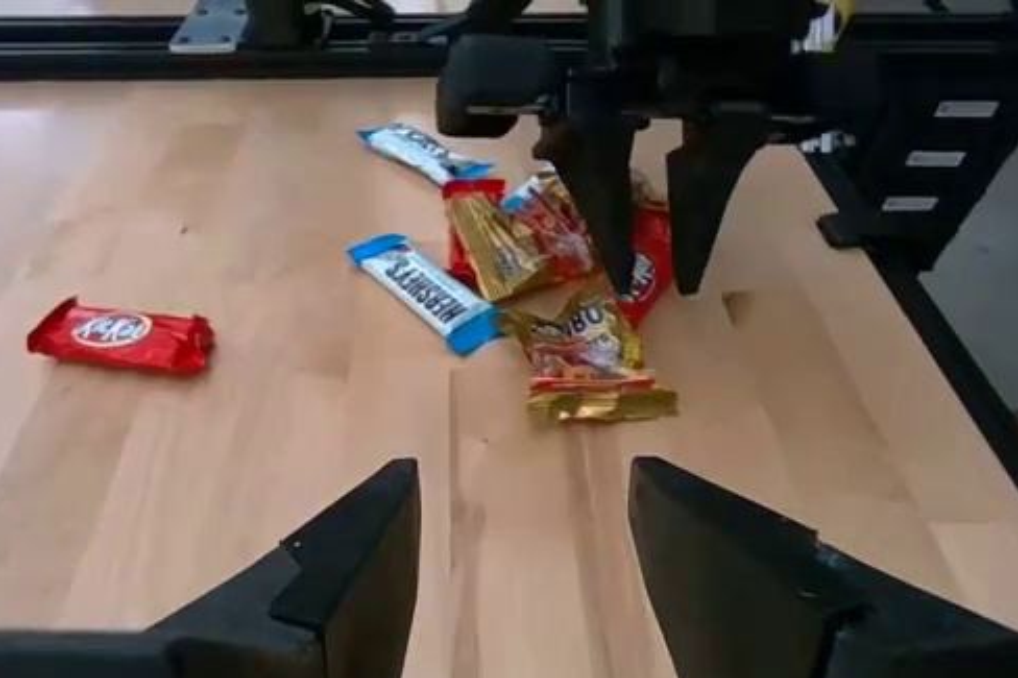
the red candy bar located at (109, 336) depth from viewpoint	31.3 cm
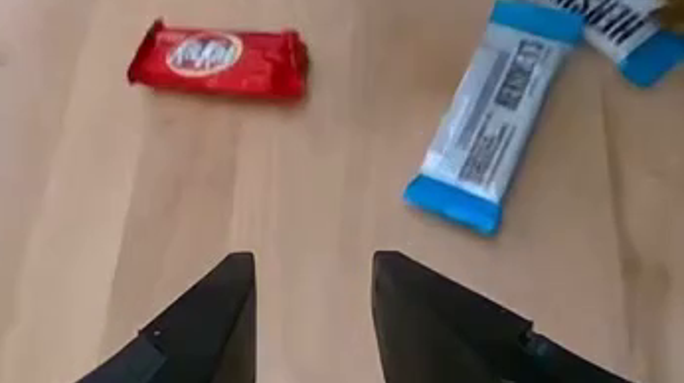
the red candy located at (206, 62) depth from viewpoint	28.4 cm
